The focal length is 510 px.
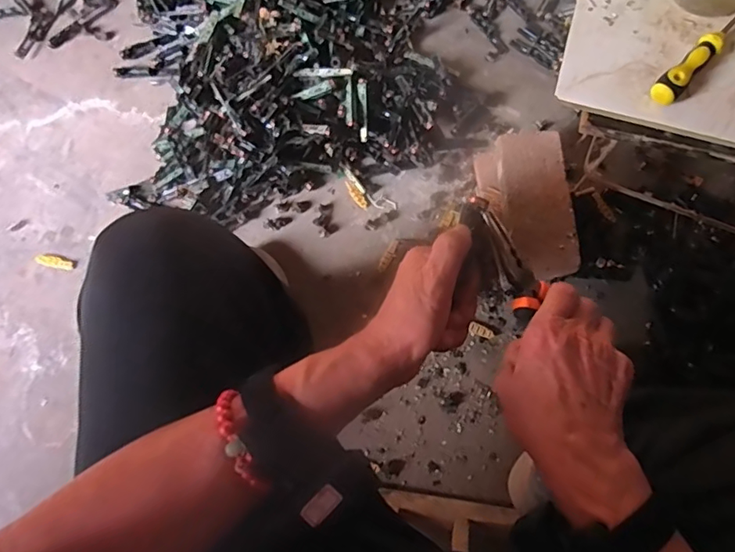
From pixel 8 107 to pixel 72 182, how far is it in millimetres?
186

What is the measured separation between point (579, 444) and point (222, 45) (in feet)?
2.751

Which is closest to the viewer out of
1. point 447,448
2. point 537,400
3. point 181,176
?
point 537,400

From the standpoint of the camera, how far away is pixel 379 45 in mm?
870

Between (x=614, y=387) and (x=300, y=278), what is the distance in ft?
1.929

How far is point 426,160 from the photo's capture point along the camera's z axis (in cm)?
84.1

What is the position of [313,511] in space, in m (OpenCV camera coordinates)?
(-0.029, 0.138, 0.328)

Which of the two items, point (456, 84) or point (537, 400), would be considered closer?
point (537, 400)

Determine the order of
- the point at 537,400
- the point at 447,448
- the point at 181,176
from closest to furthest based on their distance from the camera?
1. the point at 537,400
2. the point at 447,448
3. the point at 181,176

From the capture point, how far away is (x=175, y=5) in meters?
0.894

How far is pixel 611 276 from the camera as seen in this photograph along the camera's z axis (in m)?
0.766

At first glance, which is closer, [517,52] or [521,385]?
[521,385]

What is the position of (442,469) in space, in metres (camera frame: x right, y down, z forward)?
(0.113, 0.275, 0.758)

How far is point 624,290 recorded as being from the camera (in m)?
0.761

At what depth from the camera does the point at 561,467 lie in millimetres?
303

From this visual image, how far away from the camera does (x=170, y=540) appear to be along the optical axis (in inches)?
12.65

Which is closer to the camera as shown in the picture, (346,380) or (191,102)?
(346,380)

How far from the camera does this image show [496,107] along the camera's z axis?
83.1 cm

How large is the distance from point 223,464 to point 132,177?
684 mm

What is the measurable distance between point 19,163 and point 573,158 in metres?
0.906

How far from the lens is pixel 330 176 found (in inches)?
33.40

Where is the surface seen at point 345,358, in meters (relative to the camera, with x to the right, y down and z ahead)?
(-0.011, 0.050, 0.331)

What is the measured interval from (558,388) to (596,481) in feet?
0.185
